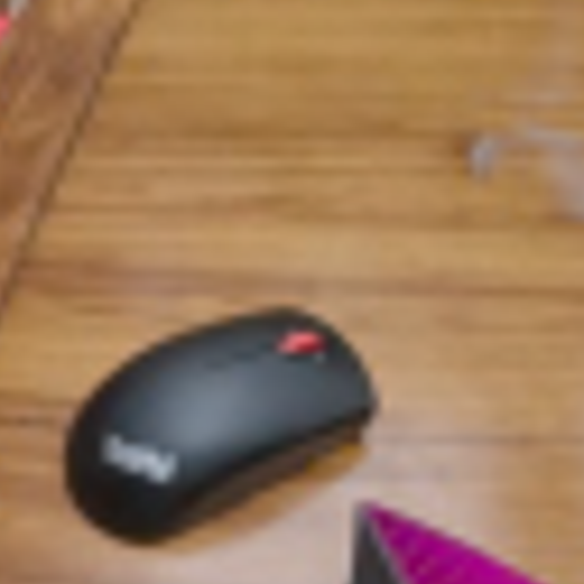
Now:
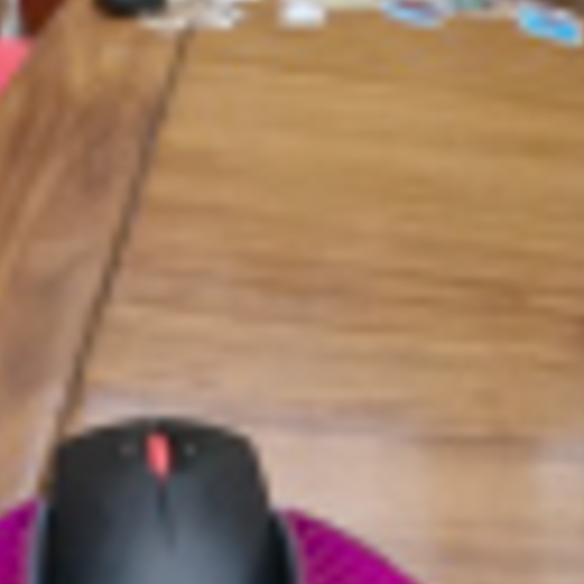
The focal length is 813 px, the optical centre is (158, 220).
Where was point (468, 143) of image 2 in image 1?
[374, 30]
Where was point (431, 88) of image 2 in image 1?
out of view
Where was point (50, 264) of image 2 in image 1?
[31, 134]
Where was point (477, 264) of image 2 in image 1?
[366, 107]
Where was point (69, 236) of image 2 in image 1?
[45, 116]
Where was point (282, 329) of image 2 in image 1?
[201, 158]
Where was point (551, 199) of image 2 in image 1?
[441, 61]
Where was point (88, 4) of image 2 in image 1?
out of view
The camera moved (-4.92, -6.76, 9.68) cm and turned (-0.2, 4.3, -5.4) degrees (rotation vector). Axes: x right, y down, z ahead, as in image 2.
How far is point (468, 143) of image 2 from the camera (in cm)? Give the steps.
In image 1: (374, 30)
Lens distortion: too large to triangulate
Depth by eye ≈ 39.0 cm
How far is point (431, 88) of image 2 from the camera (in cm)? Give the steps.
In image 1: out of view, so can't triangulate
Depth by eye ≈ 43.7 cm
